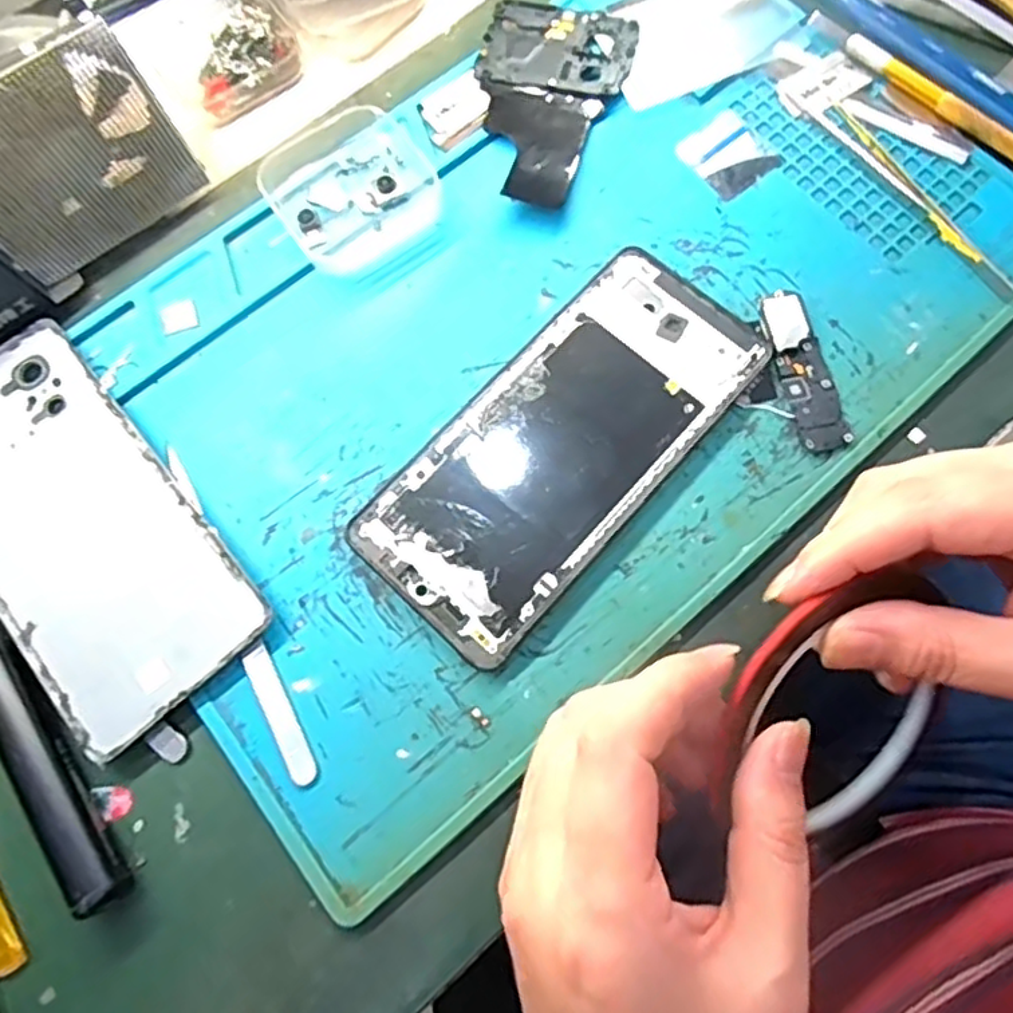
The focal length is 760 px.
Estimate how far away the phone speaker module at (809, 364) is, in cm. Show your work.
Edge pixels: (771, 293), (832, 451)
Actual size: about 6.5 cm
Apparent size = sqrt((832 - 771)^2 + (451 - 293)^2) = 169 px
Distance = focal length * actual size / apparent size = 760 * 6.5 / 169 = 29.2 cm
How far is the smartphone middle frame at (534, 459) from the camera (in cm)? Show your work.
Edge pixels: (712, 300), (413, 608)
Actual size: about 16.2 cm
Apparent size = sqrt((712 - 413)^2 + (608 - 300)^2) = 429 px
Distance = focal length * actual size / apparent size = 760 * 16.2 / 429 = 28.7 cm
